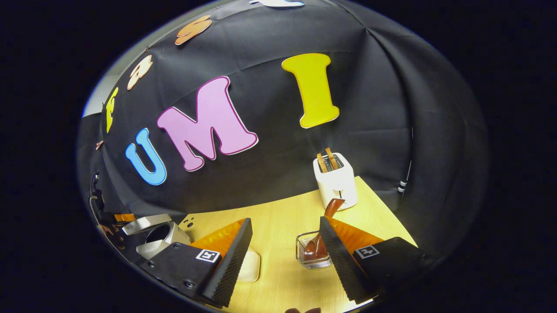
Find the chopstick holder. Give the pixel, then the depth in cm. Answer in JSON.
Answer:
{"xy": [310, 252], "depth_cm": 25.0}

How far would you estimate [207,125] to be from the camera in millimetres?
423

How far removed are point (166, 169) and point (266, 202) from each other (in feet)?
1.77

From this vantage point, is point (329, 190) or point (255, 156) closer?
point (329, 190)

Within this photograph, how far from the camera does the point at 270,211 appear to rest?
597mm

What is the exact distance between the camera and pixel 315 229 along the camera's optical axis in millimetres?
400

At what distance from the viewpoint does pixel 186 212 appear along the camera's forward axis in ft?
2.34

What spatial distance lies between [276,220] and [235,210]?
0.29 m

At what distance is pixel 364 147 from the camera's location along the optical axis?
0.51m

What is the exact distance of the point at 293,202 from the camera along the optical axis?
0.60 meters

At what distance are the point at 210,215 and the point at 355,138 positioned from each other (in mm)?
890

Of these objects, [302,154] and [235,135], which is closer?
[235,135]

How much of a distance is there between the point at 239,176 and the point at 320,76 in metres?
0.54

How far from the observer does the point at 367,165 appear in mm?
545

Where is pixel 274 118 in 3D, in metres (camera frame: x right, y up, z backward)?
(-0.015, 0.161, -0.448)

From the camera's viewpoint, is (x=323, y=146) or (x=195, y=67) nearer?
(x=195, y=67)

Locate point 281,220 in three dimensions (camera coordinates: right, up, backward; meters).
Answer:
(0.008, -0.271, -0.509)

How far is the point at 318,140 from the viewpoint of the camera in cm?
53.1
